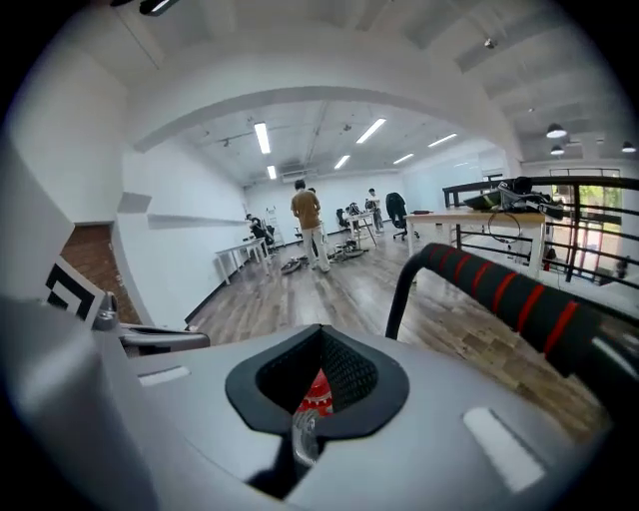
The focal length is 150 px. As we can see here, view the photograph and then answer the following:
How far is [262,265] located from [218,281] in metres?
1.334

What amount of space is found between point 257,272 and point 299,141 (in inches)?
154.41

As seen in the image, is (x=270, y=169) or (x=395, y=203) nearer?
(x=395, y=203)

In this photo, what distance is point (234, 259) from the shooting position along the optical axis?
11.933 feet

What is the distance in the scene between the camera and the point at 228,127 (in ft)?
7.243

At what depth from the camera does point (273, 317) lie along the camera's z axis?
148.1cm

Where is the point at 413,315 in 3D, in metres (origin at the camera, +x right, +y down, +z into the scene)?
(0.751, 0.521, 1.056)

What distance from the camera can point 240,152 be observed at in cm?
339.4

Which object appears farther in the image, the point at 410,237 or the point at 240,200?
the point at 240,200

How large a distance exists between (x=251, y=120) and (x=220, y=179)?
197.6 cm

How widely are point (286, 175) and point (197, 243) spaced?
4.754 m

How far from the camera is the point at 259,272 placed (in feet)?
10.917

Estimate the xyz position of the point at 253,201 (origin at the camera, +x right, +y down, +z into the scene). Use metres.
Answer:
(-2.946, -2.194, 5.987)

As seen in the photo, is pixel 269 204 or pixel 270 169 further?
pixel 269 204

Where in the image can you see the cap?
(319, 389)

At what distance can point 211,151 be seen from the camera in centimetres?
274.3

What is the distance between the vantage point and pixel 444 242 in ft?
8.243

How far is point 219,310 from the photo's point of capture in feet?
5.920
